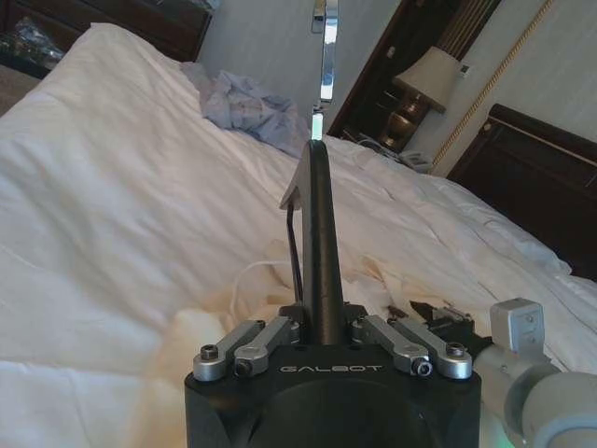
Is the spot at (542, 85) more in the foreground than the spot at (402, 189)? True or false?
false
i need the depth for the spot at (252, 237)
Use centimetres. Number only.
55
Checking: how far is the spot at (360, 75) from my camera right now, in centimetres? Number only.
369
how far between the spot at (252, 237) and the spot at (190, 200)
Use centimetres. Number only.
11
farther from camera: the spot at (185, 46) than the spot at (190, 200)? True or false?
true
